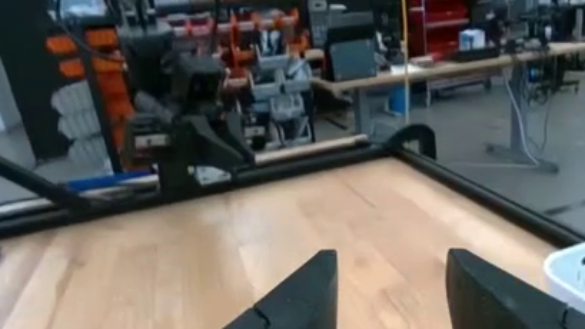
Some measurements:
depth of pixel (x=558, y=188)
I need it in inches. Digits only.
99.4
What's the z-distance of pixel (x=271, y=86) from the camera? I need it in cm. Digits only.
230.5
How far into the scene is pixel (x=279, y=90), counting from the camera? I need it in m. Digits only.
2.319
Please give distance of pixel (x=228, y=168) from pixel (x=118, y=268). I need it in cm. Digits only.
18.2
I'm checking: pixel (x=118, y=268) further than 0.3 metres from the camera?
Yes
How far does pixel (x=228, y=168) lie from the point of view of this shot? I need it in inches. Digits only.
19.9
